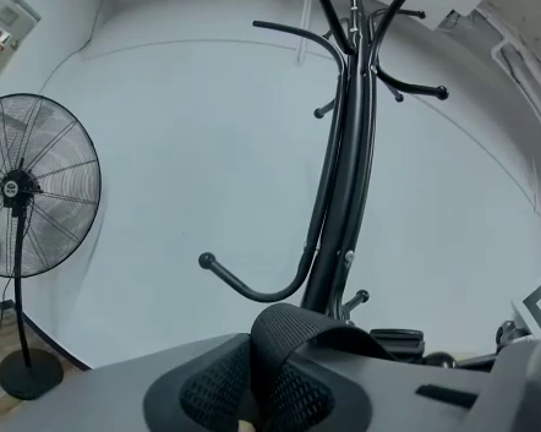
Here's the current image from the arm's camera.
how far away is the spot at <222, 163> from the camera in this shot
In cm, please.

Around 82.7 cm

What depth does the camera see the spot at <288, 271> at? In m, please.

Around 0.779 m

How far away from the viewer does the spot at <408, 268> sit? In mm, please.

Around 848 mm

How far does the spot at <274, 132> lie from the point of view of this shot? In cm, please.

Around 87.5 cm

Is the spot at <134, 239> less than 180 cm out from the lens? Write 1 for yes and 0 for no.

1

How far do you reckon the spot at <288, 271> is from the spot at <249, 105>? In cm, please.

Around 83.2 cm

